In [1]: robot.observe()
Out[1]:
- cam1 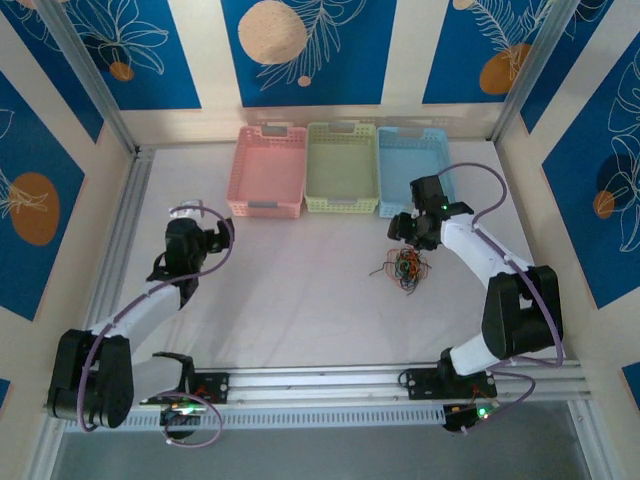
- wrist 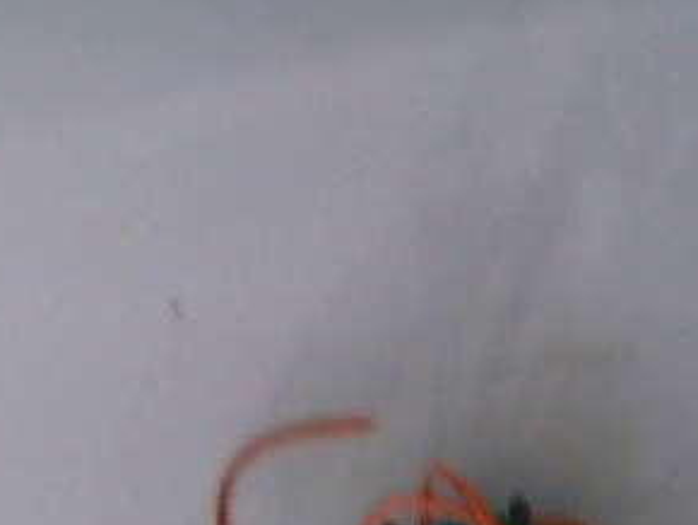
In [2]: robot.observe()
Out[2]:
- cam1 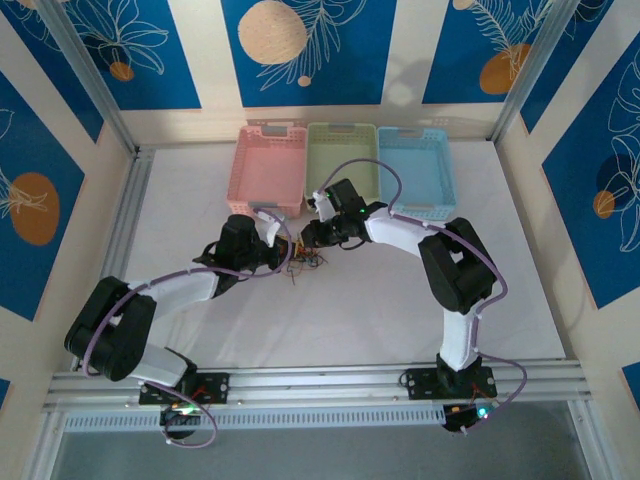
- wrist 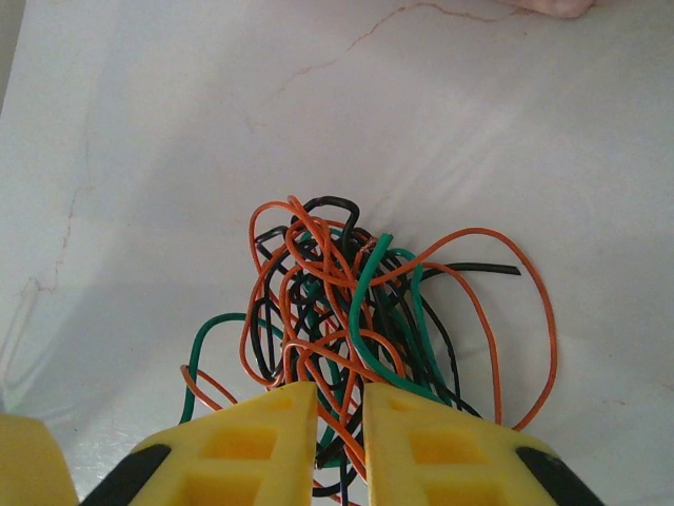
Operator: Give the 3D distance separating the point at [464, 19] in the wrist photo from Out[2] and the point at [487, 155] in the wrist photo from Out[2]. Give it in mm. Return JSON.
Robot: {"result_mm": 50}
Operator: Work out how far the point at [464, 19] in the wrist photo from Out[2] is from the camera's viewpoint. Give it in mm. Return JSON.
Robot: {"result_mm": 143}
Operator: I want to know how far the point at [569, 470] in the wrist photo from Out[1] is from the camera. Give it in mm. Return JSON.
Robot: {"result_mm": 170}
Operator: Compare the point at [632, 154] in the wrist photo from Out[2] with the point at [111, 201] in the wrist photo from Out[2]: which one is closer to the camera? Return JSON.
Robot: {"result": "point at [632, 154] in the wrist photo from Out[2]"}
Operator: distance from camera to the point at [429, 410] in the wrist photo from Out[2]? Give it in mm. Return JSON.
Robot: {"result_mm": 76}
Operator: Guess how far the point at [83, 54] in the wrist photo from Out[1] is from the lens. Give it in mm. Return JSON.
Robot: {"result_mm": 181}
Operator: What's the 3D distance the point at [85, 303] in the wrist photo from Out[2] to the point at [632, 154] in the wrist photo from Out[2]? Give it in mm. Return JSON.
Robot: {"result_mm": 322}
